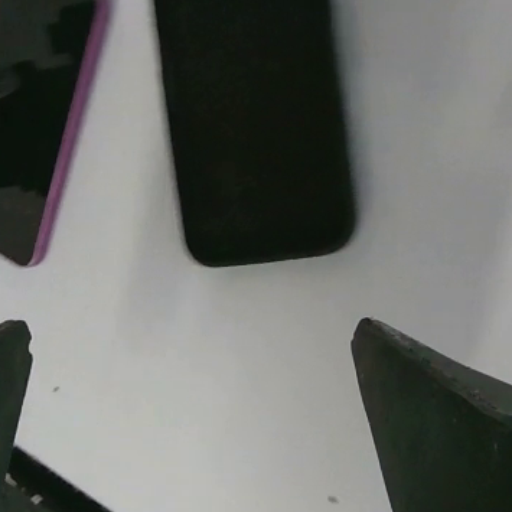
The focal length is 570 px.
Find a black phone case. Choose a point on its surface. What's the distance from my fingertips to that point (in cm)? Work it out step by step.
Where the fingertips would meet: at (183, 321), depth ≈ 14.9 cm
Black phone case: at (248, 56), depth ≈ 23.9 cm
Forward = object depth - fingertip depth = 23.9 - 14.9 = 9.0 cm
Right of the fingertips ≈ 2.7 cm
Down from the fingertips ≈ -10.2 cm
Straight-line distance = √(forward² + right² + down²) = √(9.0² + 2.7² + (-10.2)²) = 13.9 cm
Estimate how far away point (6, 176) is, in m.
0.308
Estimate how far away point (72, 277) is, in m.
0.297
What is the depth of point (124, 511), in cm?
29.0
